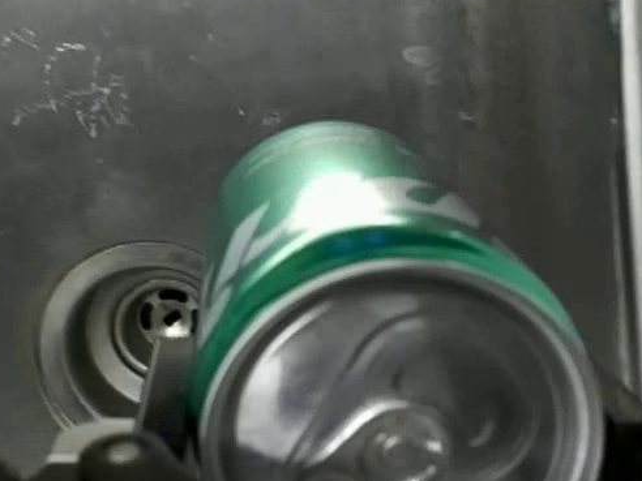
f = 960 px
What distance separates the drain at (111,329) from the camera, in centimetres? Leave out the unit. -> 43
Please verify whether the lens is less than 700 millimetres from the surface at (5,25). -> yes
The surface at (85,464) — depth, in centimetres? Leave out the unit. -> 12
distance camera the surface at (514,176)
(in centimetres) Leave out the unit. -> 40
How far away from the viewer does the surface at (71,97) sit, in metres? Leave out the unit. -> 0.40
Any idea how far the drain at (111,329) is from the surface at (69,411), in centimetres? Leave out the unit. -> 5
